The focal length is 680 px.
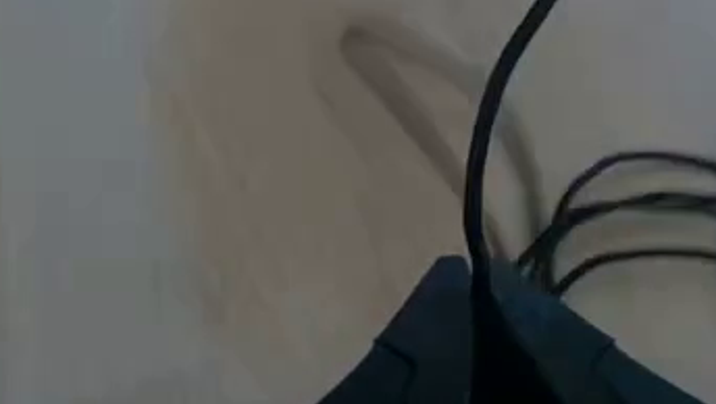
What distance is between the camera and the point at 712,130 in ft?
0.564

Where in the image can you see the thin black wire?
(525, 21)

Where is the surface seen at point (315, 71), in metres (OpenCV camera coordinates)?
(-0.012, -0.037, 0.190)

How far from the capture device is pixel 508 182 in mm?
168

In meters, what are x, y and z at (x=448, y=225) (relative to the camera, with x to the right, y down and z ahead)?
(0.022, 0.006, 0.164)

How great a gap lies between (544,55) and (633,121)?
0.104 ft

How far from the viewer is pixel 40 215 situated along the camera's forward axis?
0.566 ft

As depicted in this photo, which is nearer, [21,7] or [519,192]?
[519,192]

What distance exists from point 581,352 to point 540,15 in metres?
0.147

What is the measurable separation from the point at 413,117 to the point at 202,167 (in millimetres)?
56

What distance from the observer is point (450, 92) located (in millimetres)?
184

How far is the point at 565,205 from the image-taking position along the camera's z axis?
16.4 cm

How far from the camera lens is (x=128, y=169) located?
0.178 meters

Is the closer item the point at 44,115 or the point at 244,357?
the point at 244,357

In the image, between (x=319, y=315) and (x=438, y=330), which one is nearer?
(x=438, y=330)

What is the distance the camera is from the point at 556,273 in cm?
15.6

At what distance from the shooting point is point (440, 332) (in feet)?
0.252

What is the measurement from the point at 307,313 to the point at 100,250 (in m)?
0.053
